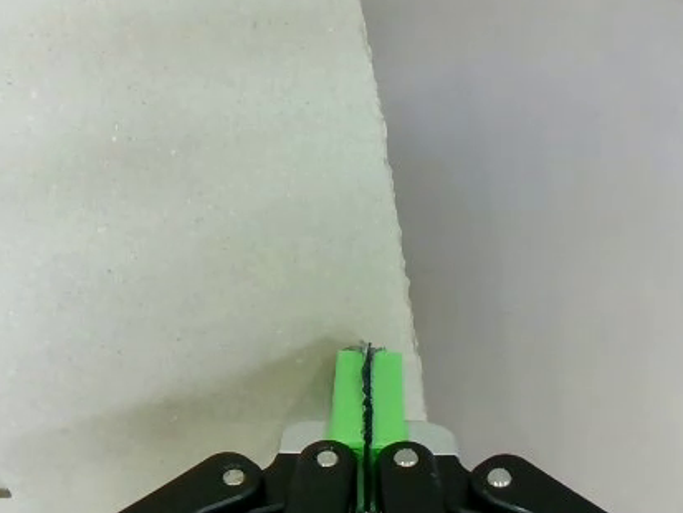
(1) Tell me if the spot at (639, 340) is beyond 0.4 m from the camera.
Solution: no
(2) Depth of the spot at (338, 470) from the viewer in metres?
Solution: I'd estimate 0.102 m.
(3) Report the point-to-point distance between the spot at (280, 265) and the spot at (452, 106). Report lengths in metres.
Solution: It's about 0.112 m.
